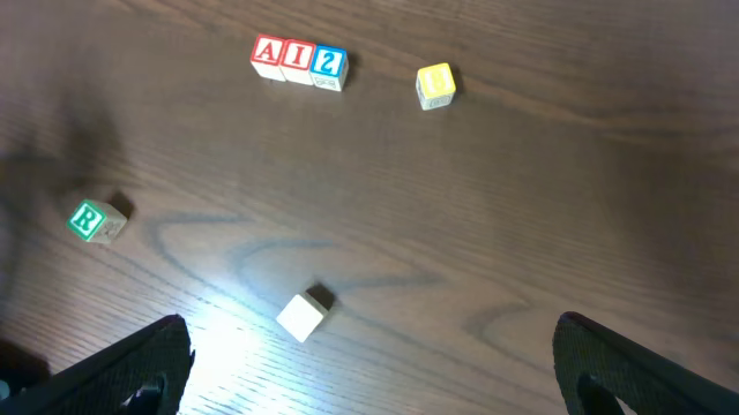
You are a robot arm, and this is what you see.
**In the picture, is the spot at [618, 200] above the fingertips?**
Yes

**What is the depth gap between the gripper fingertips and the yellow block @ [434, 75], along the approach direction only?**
About 29.8 centimeters

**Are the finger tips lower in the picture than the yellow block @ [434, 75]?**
Yes

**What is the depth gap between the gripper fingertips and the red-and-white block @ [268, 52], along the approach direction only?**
About 32.0 centimeters

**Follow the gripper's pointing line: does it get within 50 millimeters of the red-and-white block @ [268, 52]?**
No

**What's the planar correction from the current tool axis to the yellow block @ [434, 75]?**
6.2 centimeters to the right, then 3.7 centimeters up

